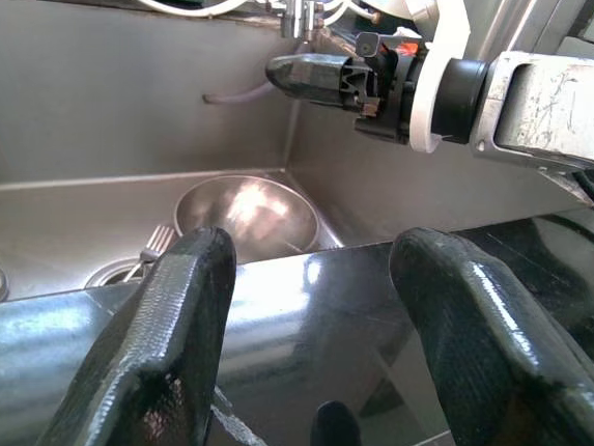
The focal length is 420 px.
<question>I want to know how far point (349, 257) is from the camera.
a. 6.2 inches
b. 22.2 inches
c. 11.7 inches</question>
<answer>a.</answer>
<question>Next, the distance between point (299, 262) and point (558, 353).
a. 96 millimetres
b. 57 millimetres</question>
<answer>a.</answer>
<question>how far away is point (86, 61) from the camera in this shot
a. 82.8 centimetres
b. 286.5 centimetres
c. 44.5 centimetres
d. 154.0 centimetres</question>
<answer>c.</answer>
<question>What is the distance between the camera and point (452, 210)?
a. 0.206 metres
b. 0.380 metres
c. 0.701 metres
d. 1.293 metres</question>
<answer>b.</answer>
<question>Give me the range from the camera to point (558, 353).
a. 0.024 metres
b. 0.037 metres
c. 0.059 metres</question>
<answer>c.</answer>
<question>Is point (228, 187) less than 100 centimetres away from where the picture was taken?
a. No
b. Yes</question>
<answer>b.</answer>
